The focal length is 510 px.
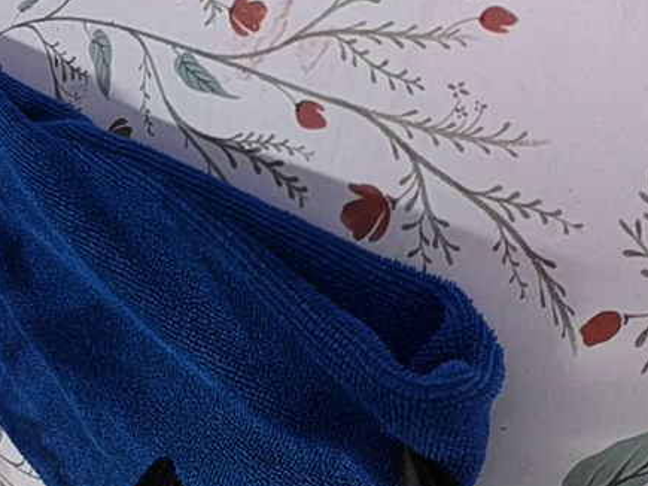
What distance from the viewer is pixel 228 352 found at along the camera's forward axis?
113 mm

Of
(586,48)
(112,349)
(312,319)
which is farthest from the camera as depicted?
(112,349)

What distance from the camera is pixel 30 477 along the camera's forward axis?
0.19m

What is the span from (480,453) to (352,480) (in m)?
0.03

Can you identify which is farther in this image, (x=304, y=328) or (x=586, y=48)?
(x=304, y=328)

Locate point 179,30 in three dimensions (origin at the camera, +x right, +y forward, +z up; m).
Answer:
(-0.038, 0.122, 0.056)

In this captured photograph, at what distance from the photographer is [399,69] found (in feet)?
0.32

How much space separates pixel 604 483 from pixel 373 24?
0.350ft

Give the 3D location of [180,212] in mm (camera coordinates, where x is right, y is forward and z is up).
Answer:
(-33, 114, 7)

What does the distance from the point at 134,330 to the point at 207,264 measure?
36mm

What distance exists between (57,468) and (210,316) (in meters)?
0.11

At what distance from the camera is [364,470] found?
0.336 feet

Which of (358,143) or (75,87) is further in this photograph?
(75,87)

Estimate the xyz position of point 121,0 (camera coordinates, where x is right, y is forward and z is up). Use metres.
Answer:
(-0.060, 0.131, 0.072)

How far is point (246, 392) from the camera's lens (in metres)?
0.11

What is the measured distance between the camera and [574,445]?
0.09m

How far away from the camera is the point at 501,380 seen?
0.09 meters

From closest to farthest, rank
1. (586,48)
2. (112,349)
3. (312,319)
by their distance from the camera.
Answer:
1. (586,48)
2. (312,319)
3. (112,349)

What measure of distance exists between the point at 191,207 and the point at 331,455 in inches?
2.52

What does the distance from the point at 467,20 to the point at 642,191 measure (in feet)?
0.15

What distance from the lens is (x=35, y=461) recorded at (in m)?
0.16

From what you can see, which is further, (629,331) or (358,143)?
(358,143)

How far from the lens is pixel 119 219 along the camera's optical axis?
0.399 feet
